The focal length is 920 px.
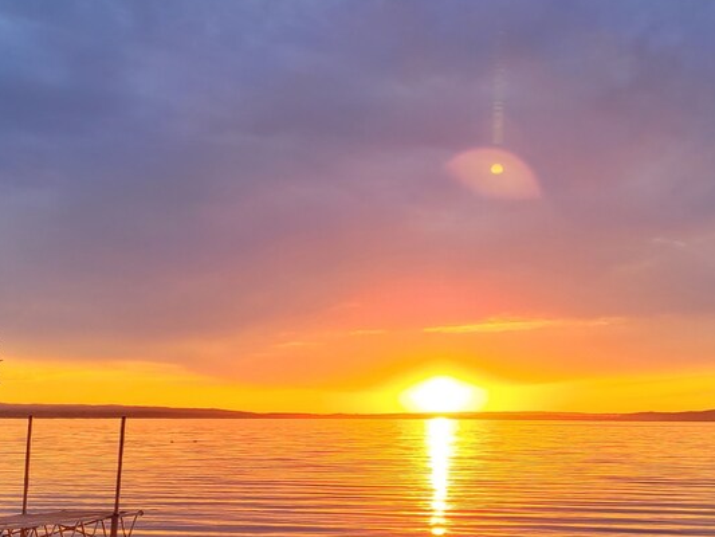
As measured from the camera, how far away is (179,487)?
49.2m

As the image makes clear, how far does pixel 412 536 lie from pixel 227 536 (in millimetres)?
5783

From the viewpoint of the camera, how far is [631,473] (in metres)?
61.5

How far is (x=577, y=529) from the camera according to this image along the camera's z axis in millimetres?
30453

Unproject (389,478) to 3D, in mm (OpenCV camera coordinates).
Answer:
(2263, 13737, 59379)

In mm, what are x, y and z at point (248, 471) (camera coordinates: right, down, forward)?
(-7065, 13853, 63061)

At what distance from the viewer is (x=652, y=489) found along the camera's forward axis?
4742cm

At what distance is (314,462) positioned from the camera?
77.5 m

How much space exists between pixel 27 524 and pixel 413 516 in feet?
53.1

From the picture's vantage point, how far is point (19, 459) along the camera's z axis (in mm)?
77789

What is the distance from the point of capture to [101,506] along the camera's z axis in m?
36.5

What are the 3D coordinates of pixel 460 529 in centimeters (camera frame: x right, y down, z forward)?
(367, 917, 3159)

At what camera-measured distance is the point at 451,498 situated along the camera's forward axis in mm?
44555

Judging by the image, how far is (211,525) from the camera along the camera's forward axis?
32.3 metres
